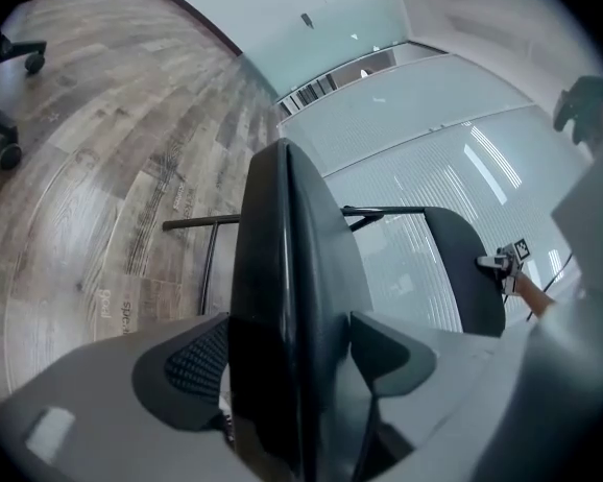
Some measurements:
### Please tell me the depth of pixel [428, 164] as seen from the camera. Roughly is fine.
68 cm

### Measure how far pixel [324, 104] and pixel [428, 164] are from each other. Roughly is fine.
112 cm

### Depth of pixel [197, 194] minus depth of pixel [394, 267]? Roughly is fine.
-24 cm

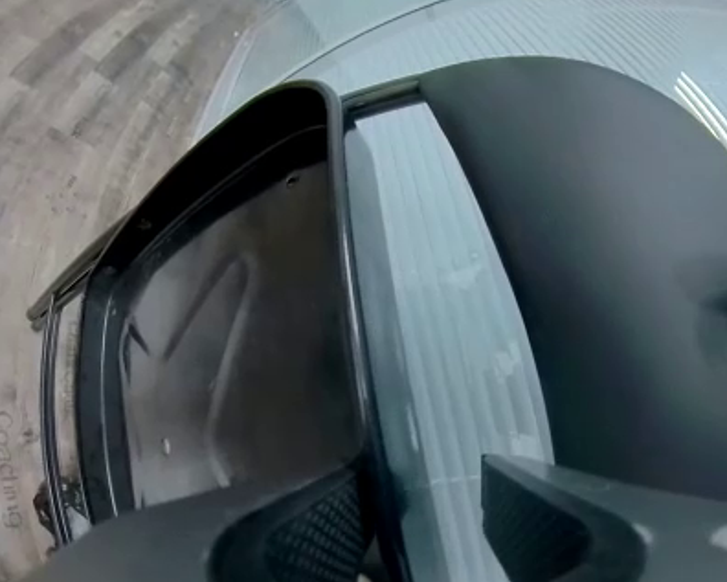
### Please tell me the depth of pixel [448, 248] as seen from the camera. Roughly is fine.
31 cm

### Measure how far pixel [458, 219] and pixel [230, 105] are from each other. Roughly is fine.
92 cm

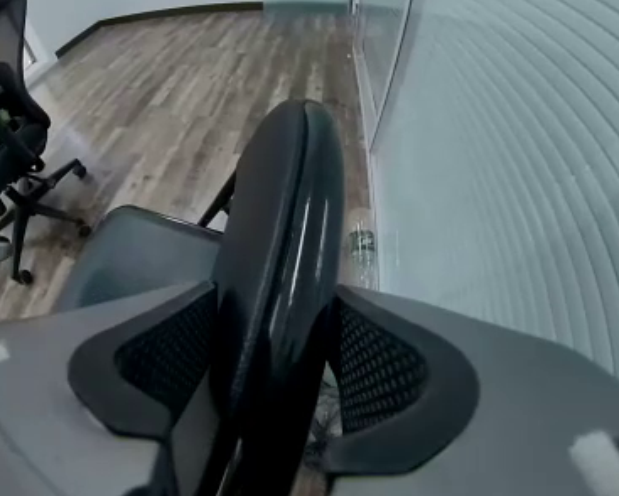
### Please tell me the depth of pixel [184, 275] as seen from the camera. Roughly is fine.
46 cm

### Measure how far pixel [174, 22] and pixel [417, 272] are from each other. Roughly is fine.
286 cm

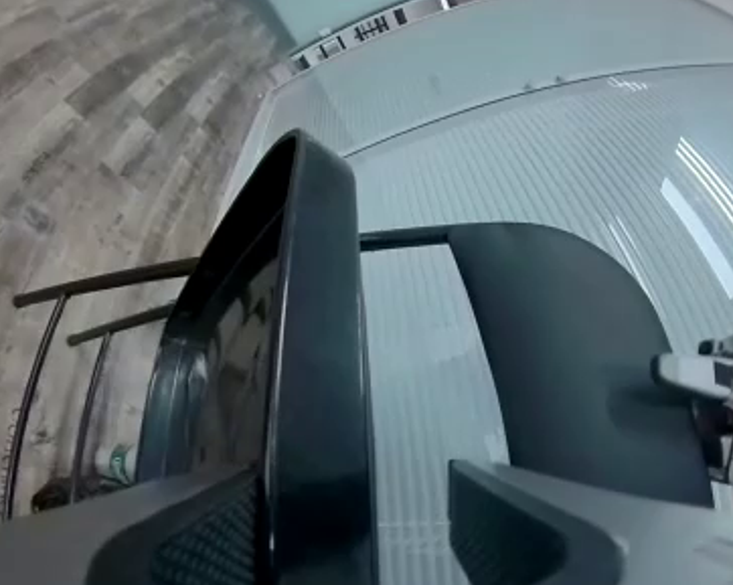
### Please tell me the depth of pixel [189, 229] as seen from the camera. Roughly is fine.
87 cm

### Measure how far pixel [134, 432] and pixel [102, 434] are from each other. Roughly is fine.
7 cm

